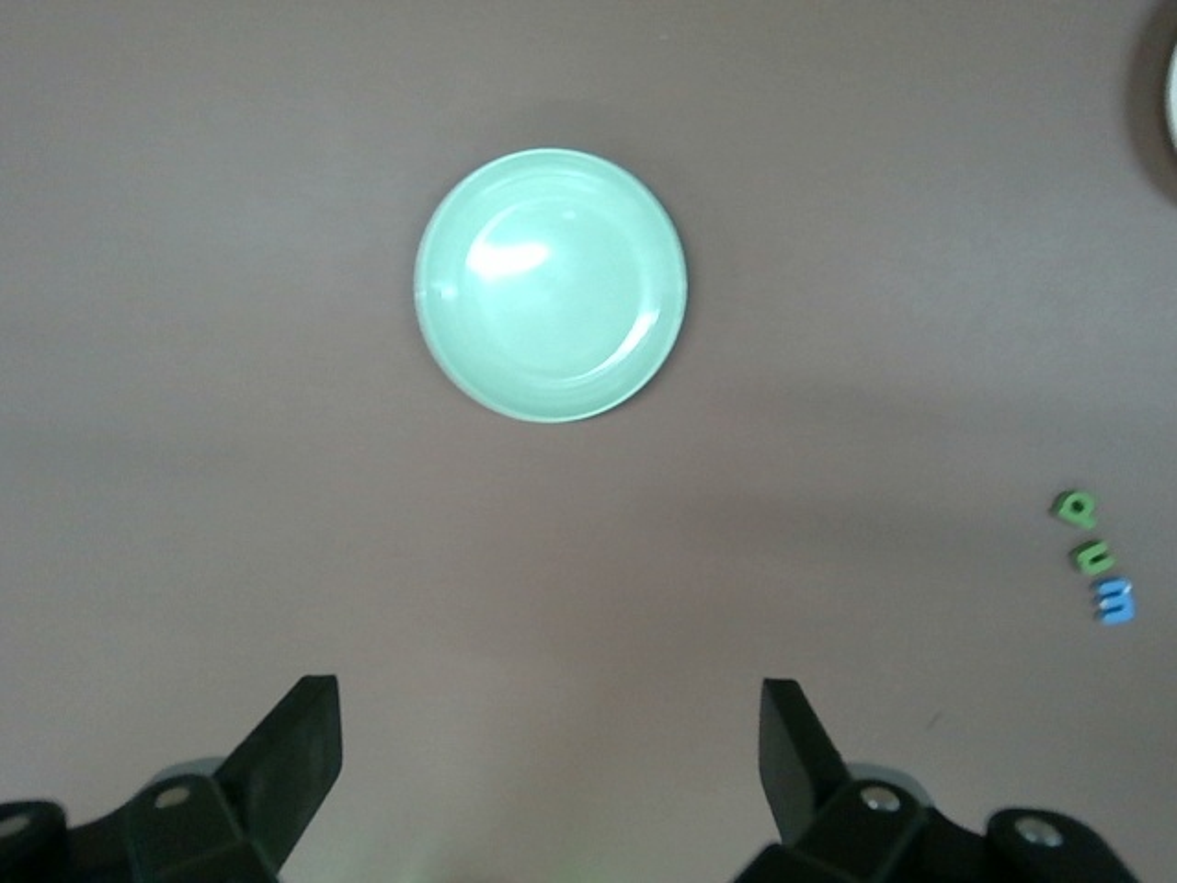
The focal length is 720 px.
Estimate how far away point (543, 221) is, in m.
0.54
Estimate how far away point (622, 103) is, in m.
0.53
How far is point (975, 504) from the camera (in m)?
0.58
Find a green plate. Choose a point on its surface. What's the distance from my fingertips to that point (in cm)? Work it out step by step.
Where the fingertips would meet: pixel (549, 719), depth ≈ 16.4 cm
Green plate: pixel (548, 286), depth ≈ 55.2 cm
Ahead = object depth − fingertip depth = 55.2 − 16.4 = 38.8 cm
Right of the fingertips ≈ -2.5 cm
Down from the fingertips ≈ -18.9 cm
Distance = √(ahead² + right² + down²) = √(38.8² + (-2.5)² + (-18.9)²) = 43.2 cm
